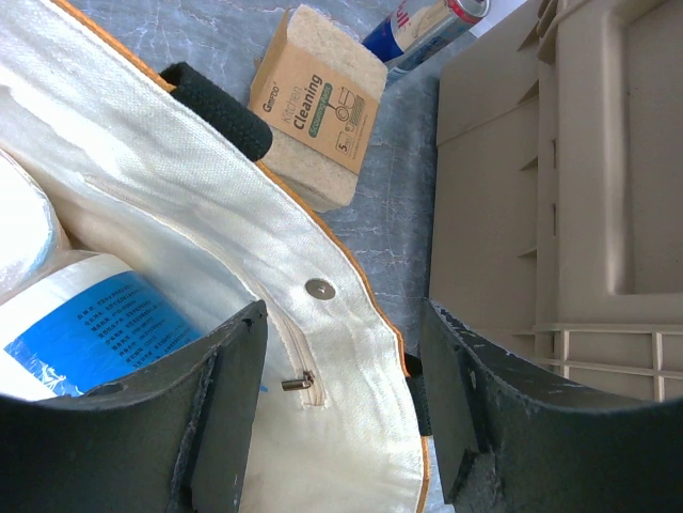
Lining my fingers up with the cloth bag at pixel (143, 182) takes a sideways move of 0.068 meters to the left.
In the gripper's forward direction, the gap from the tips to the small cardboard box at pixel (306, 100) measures 0.229 meters.
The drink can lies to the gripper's right.
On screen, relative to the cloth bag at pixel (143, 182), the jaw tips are lower.
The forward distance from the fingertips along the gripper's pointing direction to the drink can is 0.302 meters.
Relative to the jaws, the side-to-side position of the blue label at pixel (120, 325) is 0.098 meters to the left.
